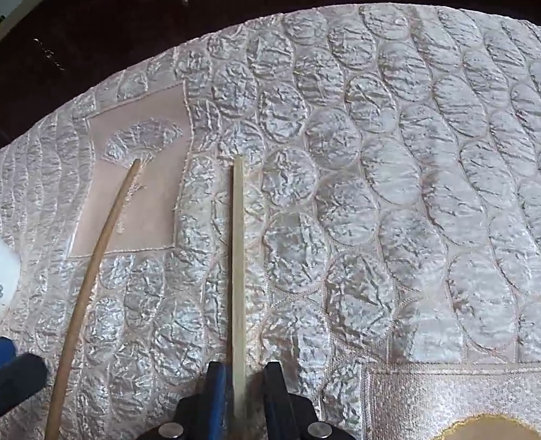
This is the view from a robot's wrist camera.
Q: Not the pixel distance, the real one: how far is point (174, 209) from point (220, 409)? Give it in mm. Tell me briefly.
A: About 124 millimetres apart.
Q: Not the pixel distance, the real one: how far is point (131, 280) from point (289, 61)? Give it in mm. Tell me briefly.
A: About 169 millimetres apart.
Q: Not the pixel distance, the real one: how far is point (154, 406) from point (337, 354)? Give it in mm. Tell me briefly.
A: About 86 millimetres apart.
Q: Answer this for the image: point (337, 354) closer to the camera than point (131, 280)?
A: yes
